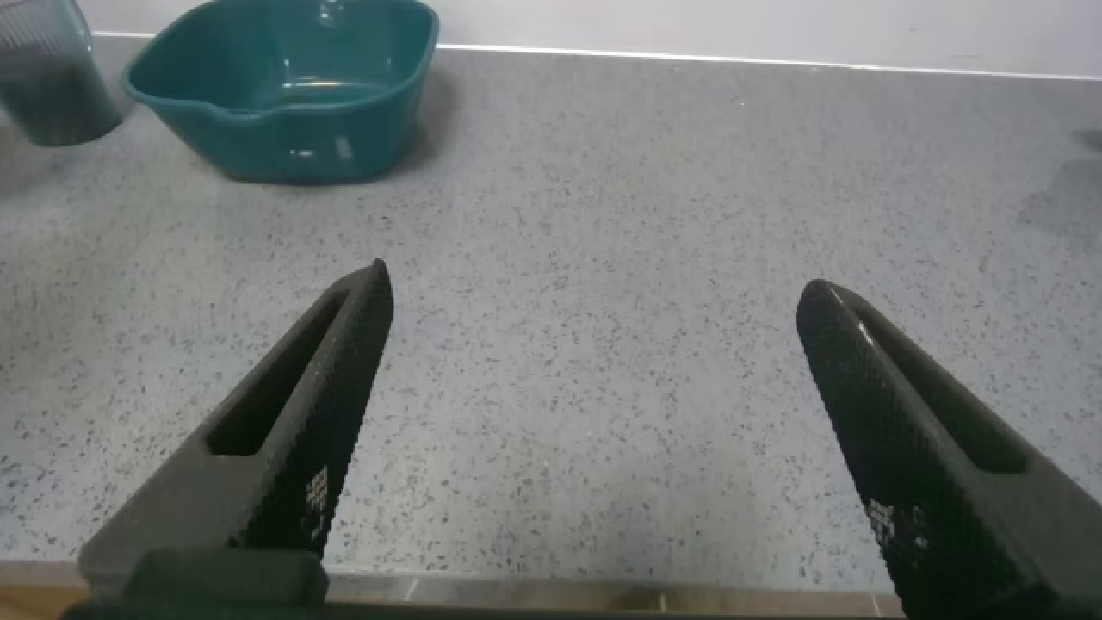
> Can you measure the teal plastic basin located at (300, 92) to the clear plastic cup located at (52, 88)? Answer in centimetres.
Roughly 18.4 centimetres in a straight line.
